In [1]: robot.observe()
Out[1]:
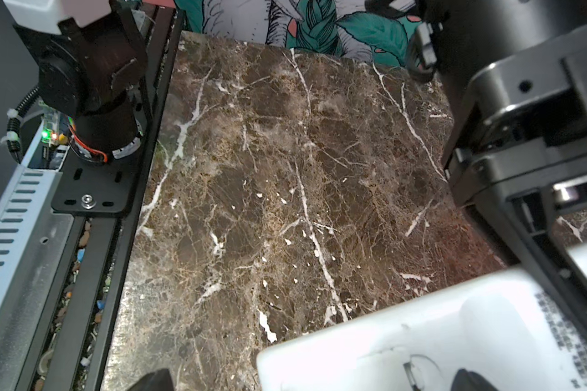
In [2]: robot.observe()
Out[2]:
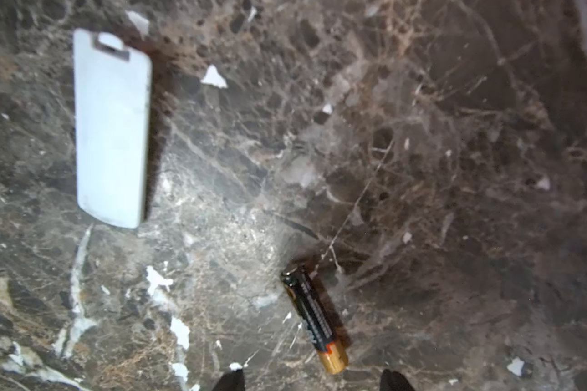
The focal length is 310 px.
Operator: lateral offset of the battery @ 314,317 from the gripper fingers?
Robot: Right 0.003 m
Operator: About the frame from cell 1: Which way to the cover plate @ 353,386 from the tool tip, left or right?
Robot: Right
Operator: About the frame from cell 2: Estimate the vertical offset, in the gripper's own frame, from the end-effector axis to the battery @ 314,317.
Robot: Up 0.006 m
